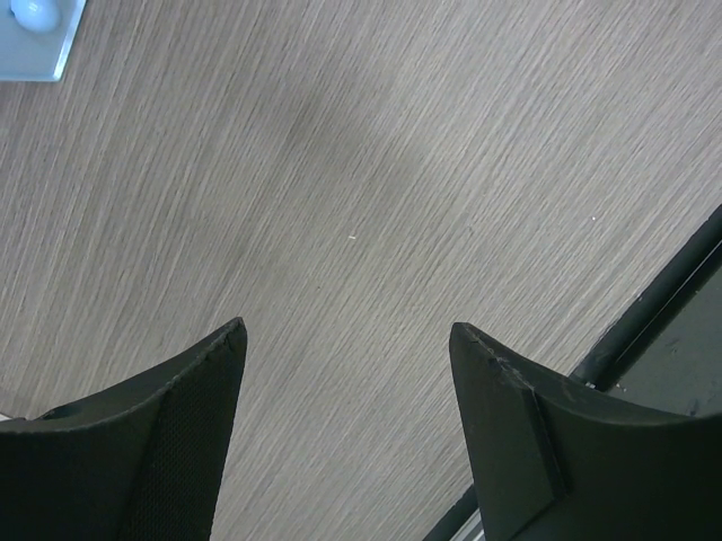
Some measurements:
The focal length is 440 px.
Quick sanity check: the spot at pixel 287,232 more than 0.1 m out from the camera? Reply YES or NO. YES
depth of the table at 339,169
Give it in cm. About 25.5 cm from the camera.
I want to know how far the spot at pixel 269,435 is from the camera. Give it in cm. 31.9 cm or so.
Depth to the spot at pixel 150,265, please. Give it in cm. Its depth is about 27.6 cm.
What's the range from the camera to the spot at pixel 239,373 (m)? It's 0.140 m away.
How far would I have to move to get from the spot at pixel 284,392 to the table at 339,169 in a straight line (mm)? About 157 mm apart.
